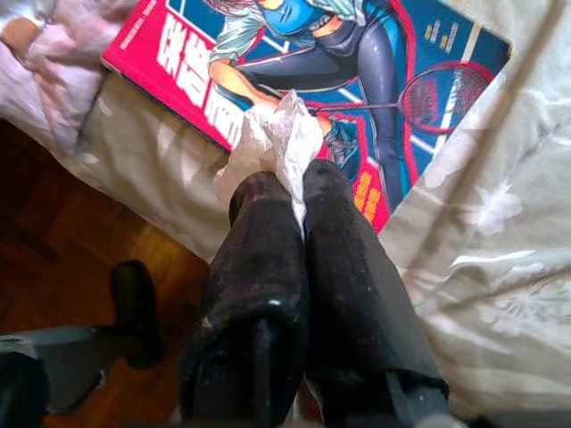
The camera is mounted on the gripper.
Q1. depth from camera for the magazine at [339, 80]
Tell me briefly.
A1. Looks like 18.9 centimeters.

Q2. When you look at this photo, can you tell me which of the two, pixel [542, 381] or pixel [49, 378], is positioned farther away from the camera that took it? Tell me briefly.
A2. That would be pixel [49, 378].

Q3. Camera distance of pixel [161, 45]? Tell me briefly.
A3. Pixel [161, 45] sits about 19.4 centimeters away.

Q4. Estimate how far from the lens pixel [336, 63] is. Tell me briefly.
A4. It's about 18.9 centimeters away.

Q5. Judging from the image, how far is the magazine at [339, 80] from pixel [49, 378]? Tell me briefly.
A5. ~46.1 centimeters

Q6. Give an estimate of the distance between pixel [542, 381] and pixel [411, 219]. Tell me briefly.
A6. roughly 12.7 centimeters

